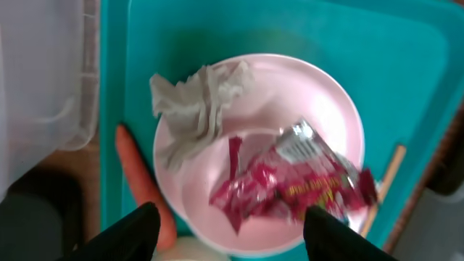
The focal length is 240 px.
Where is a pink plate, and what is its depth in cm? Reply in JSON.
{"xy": [297, 93], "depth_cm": 19.2}
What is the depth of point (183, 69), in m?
0.202
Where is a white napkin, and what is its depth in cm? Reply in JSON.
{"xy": [191, 102], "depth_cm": 15.3}
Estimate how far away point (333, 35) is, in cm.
19.4
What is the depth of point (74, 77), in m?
0.200
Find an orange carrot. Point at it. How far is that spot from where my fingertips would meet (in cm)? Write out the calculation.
Where the fingertips would meet: pixel (230, 214), depth ≈ 9.5 cm
Orange carrot: pixel (146, 192), depth ≈ 22.0 cm
Forward = object depth − fingertip depth = 22.0 − 9.5 = 12.5 cm
Right of the fingertips ≈ -8.0 cm
Down from the fingertips ≈ 2.4 cm
Total distance = √(forward² + right² + down²) = √(12.5² + (-8.0)² + 2.4²) = 15.0 cm
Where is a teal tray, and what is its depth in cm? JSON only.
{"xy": [386, 44], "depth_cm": 19.7}
